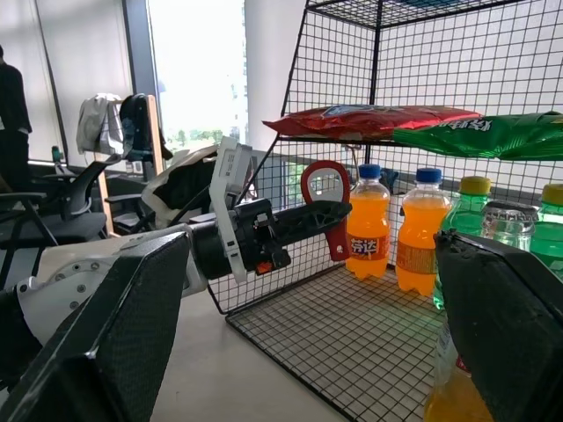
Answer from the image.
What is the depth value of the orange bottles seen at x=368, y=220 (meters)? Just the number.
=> 0.464
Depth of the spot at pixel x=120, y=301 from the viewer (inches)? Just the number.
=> 2.5
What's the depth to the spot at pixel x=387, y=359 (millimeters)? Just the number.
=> 330
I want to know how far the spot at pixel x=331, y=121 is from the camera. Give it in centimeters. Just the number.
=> 31.0
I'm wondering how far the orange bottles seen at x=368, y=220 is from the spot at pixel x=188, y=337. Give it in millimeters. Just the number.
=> 266
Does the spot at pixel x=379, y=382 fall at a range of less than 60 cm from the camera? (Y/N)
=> Y
